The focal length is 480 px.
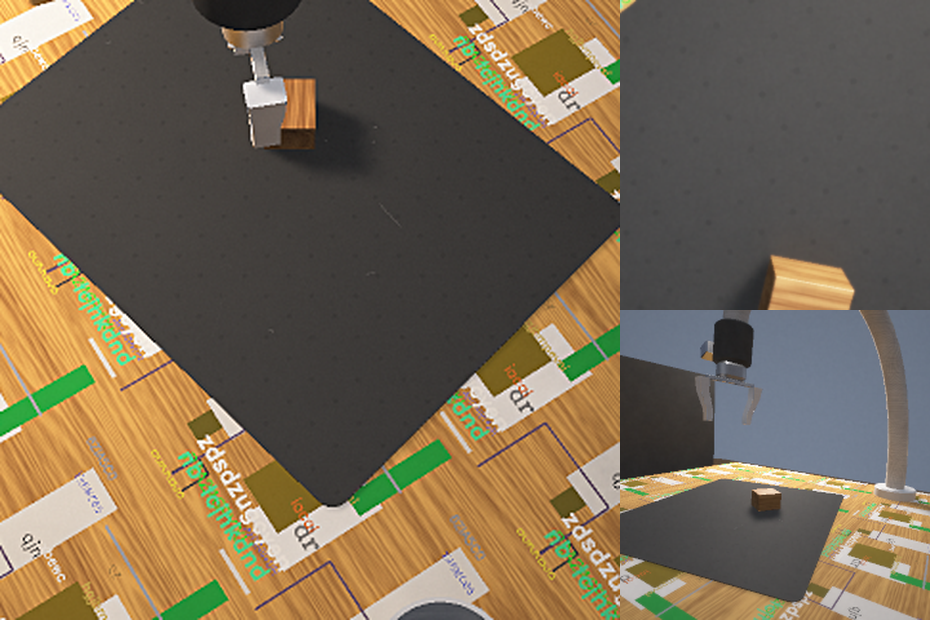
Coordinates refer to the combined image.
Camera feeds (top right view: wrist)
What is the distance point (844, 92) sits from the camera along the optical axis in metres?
0.277

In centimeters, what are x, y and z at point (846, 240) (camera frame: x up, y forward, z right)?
(-5.1, 29.3, 4.2)

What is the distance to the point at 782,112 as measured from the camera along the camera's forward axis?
275 millimetres

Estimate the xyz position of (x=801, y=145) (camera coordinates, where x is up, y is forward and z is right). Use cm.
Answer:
(0.5, 28.0, 1.4)

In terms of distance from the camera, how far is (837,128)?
0.919 feet

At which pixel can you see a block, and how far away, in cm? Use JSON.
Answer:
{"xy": [803, 303], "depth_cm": 26.5}

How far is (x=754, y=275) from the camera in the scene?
0.291 m

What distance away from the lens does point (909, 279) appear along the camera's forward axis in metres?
0.302

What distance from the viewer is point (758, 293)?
0.964 feet

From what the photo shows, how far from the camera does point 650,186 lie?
0.275 m

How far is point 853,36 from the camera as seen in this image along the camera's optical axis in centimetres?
27.2
